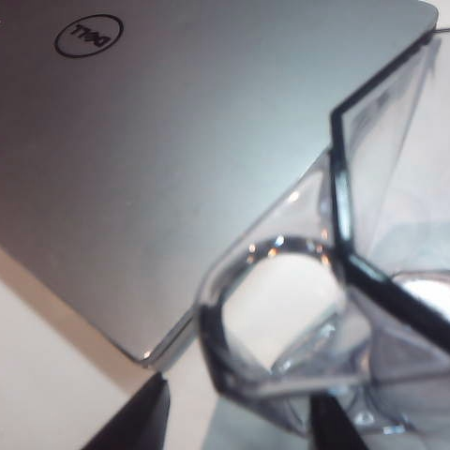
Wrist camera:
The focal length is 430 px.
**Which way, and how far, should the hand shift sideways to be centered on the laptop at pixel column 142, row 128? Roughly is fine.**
left by 6 cm

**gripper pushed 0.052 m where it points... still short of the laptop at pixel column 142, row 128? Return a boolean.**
true

